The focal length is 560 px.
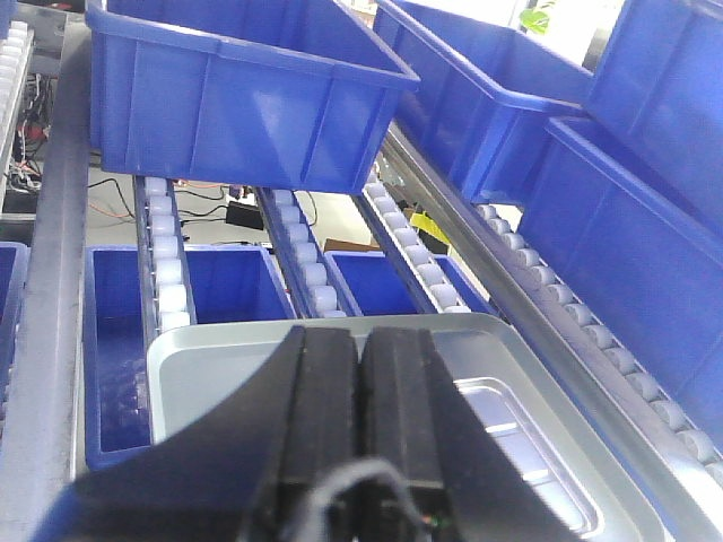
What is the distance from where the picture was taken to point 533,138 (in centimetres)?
74.6

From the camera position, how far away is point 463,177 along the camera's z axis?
757 millimetres

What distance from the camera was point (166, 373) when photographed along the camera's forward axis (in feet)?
1.33

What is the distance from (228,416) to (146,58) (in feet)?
1.65

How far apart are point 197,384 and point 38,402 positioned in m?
0.10

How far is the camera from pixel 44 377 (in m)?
0.34

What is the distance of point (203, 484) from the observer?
0.06 m

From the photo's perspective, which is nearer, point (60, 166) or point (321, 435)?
point (321, 435)

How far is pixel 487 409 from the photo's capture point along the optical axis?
47.3 cm

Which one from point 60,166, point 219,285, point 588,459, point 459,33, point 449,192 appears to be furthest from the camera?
point 219,285

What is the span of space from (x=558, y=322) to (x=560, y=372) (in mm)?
60

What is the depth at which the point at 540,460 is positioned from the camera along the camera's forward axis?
1.432 ft

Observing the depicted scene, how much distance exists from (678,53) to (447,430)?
26.24 inches

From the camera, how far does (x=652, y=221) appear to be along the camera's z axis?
579mm

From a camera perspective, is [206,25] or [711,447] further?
[206,25]

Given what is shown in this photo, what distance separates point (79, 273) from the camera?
44.4cm

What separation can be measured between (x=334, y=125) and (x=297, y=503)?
602mm

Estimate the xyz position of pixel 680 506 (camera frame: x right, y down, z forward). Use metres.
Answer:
(0.259, 0.203, 0.439)

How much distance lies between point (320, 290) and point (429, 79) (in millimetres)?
426

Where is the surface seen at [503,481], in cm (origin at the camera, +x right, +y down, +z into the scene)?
(1.9, 2.9, 7.0)

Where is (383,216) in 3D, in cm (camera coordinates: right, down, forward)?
(4.4, -4.5, 75.4)

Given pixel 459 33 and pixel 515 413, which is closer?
pixel 515 413

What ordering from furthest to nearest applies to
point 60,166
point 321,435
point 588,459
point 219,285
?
point 219,285, point 60,166, point 588,459, point 321,435
